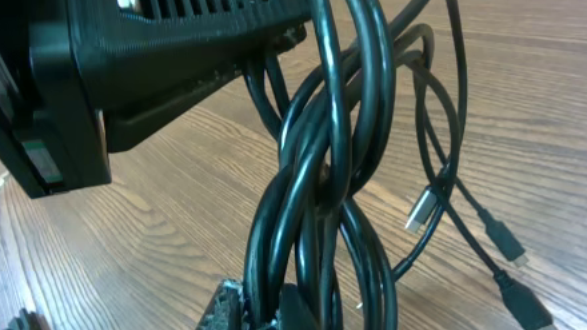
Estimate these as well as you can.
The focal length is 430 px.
How far forward until the jaws are level with the plug at (x=532, y=321)?
A: 25.8 cm
B: 46.0 cm
C: 81.9 cm
D: 14.5 cm
D: 14.5 cm
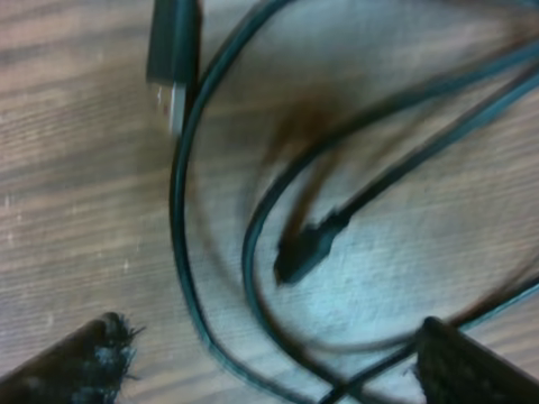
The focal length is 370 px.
How far forward until the jaws are level with the plug at (x=174, y=44)?
A: 7.4 cm
B: 3.8 cm
B: 3.8 cm
